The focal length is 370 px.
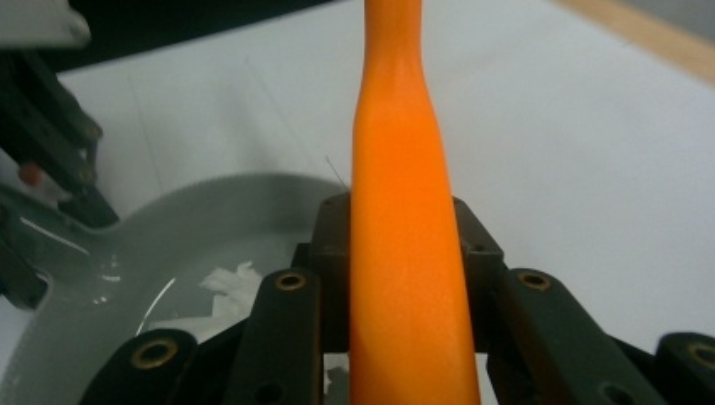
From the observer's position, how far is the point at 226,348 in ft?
0.218

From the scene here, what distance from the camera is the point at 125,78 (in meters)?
0.300

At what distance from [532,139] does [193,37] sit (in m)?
0.315

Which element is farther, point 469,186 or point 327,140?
point 327,140

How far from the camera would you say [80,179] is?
0.172 meters

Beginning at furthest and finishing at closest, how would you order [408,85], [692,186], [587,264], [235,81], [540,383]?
[235,81] > [692,186] > [587,264] > [408,85] > [540,383]

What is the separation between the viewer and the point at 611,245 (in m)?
0.201

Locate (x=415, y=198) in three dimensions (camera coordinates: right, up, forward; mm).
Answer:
(13, 1, 82)

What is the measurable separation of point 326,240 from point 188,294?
139 millimetres

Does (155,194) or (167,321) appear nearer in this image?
(167,321)

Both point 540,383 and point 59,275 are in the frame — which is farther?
point 59,275

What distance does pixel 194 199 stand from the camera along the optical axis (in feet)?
0.670

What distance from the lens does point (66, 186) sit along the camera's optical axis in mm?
172

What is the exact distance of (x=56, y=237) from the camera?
173 millimetres

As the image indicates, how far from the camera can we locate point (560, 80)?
28.7 cm

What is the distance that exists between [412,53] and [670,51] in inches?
14.71

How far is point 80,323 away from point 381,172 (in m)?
0.171

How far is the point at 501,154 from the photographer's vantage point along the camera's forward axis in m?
0.243

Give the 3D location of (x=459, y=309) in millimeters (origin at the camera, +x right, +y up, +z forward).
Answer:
(20, -20, 70)

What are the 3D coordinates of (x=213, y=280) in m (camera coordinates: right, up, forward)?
(-0.076, -0.042, 0.194)

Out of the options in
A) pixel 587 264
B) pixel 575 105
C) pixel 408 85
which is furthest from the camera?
pixel 575 105

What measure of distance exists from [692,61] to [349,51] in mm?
304

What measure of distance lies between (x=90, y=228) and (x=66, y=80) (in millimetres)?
195
